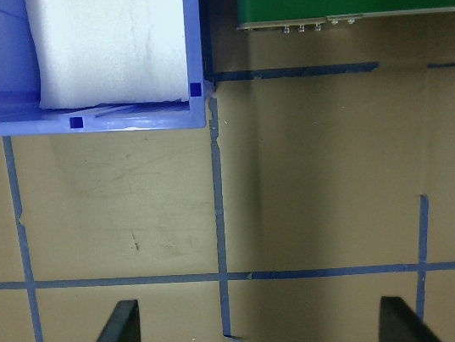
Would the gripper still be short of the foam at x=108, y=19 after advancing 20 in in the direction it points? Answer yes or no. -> no
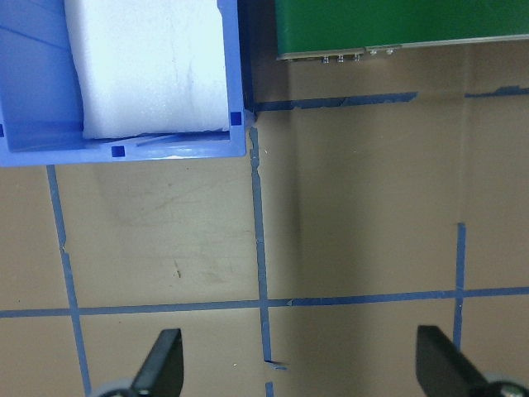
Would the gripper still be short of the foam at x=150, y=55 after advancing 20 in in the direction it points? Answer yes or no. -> no
